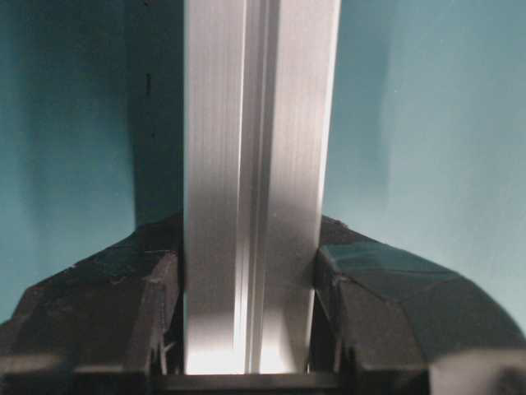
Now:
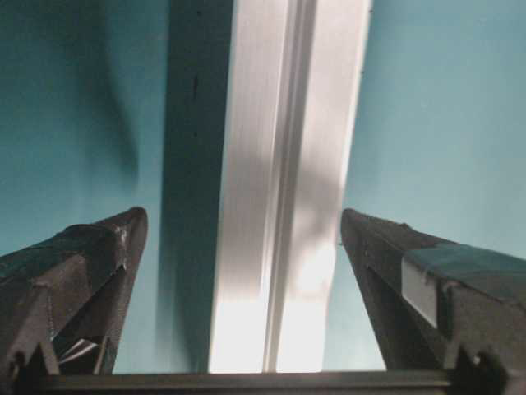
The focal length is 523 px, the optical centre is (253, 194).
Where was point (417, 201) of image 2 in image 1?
[418, 196]
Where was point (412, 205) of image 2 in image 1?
[413, 200]
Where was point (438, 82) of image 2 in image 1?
[442, 65]
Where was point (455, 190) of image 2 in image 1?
[460, 183]
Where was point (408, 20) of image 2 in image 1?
out of view
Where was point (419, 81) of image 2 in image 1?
[420, 64]
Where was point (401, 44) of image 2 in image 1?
[400, 23]
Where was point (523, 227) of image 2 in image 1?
out of view
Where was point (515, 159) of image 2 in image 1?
out of view
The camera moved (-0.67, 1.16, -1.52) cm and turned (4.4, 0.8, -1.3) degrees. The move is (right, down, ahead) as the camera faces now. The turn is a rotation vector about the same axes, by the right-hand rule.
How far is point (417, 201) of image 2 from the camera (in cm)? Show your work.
In image 1: (418, 196)
Lens distortion: small
Corrected for the turn = (418, 196) rotated by (-4.4, -0.8, 1.3) degrees = (410, 240)
Shift in y = 240 - 201 = 39 px
Pixels from centre = 240 - 194 = 46 px
Depth = (focal length × move down - pixels from centre × move ahead) / shift = (523 × 1.16 - 46 × (-1.52)) / 39 = (606.68 - (-69.92)) / 39 = 676.6 / 39 = 17.3 cm
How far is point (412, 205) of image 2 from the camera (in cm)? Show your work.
In image 1: (413, 200)
Lens distortion: small
Corrected for the turn = (413, 200) rotated by (-4.4, -0.8, 1.3) degrees = (405, 244)
Shift in y = 244 - 205 = 39 px
Pixels from centre = 244 - 194 = 50 px
Depth = (focal length × move down - pixels from centre × move ahead) / shift = (523 × 1.16 - 50 × (-1.52)) / 39 = (606.68 - (-76)) / 39 = 682.68 / 39 = 17.5 cm
